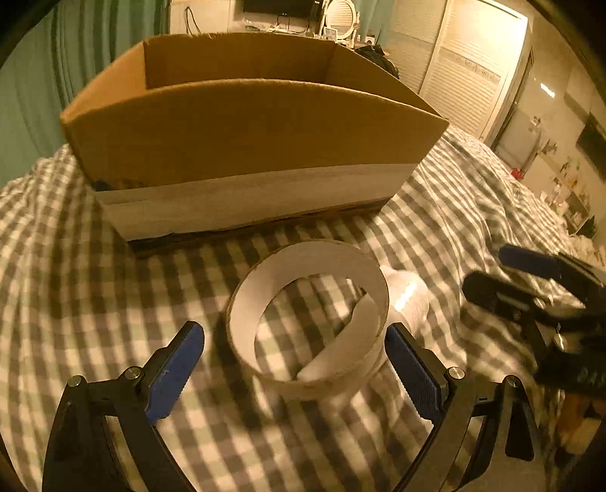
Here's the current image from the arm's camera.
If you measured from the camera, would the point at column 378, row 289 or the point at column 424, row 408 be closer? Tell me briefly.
Going with the point at column 424, row 408.
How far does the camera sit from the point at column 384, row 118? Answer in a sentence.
It's about 0.105m away.
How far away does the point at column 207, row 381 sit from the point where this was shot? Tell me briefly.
About 0.099m from the camera.
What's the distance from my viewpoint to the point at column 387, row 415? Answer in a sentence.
The point at column 387, row 415 sits about 0.106m away.
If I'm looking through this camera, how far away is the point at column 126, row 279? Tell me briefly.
About 0.113m from the camera.
